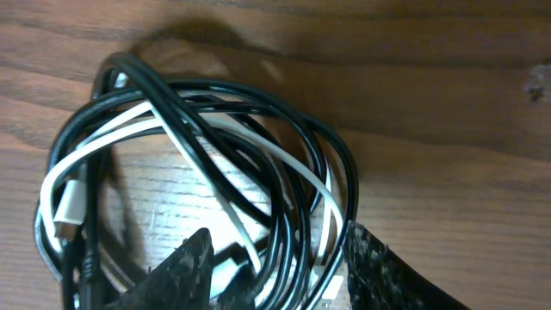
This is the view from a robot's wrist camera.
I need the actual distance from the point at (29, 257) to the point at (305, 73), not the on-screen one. 16.8 cm
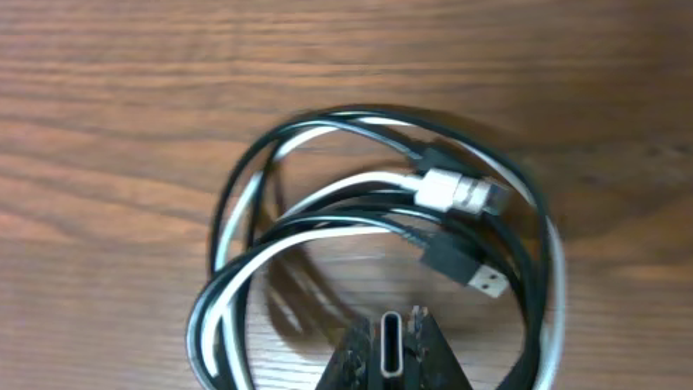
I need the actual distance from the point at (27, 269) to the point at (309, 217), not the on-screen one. 15.6 cm
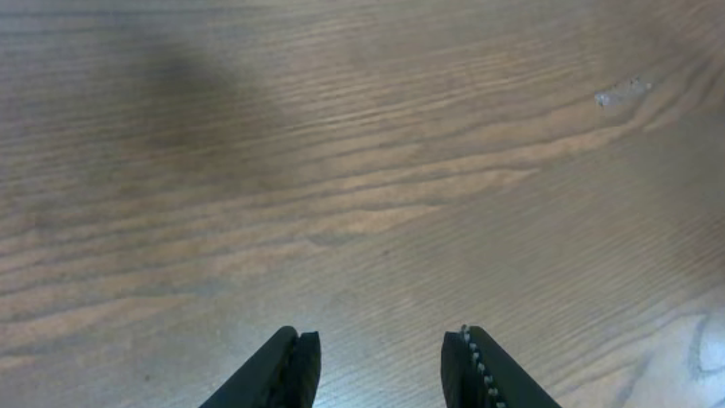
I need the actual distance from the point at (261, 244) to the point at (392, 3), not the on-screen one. 23.1 cm
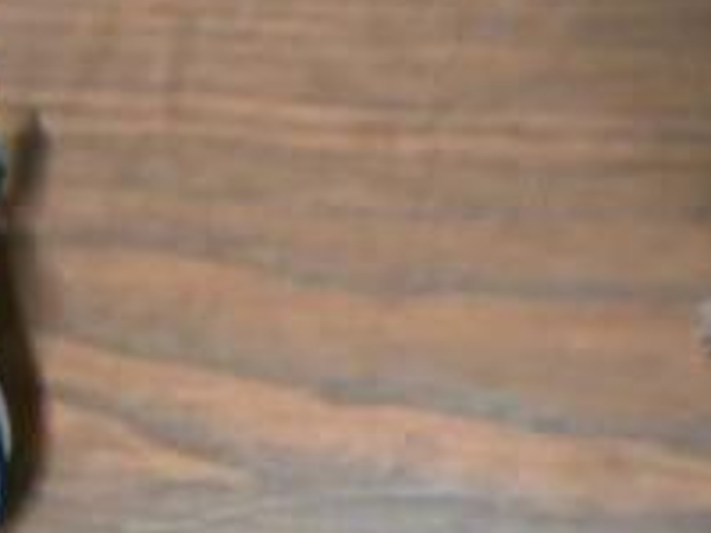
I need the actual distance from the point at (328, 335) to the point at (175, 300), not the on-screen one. 3.9 cm
